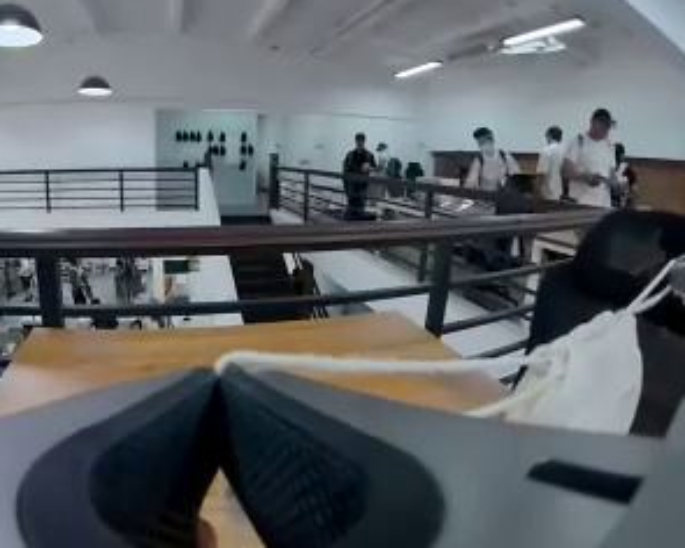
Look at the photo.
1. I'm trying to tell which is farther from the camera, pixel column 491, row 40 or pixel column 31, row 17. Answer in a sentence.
Of the pair pixel column 491, row 40 and pixel column 31, row 17, the one farther out is pixel column 491, row 40.
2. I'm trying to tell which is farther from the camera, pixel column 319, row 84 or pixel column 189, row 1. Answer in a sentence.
Of the pair pixel column 319, row 84 and pixel column 189, row 1, the one farther out is pixel column 319, row 84.
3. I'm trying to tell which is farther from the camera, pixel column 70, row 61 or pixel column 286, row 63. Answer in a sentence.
Of the pair pixel column 70, row 61 and pixel column 286, row 63, the one farther out is pixel column 286, row 63.
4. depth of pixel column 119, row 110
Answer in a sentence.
The estimated depth of pixel column 119, row 110 from the camera is 16ft.
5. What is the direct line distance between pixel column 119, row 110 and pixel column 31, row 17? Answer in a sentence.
The distance from pixel column 119, row 110 to pixel column 31, row 17 is 14ft.
